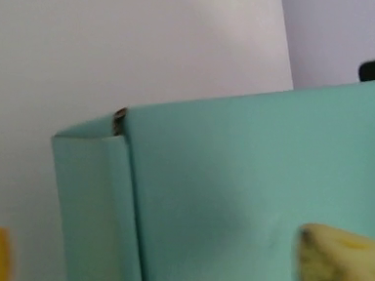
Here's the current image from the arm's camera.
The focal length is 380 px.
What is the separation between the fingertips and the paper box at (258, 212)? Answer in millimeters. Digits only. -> 28
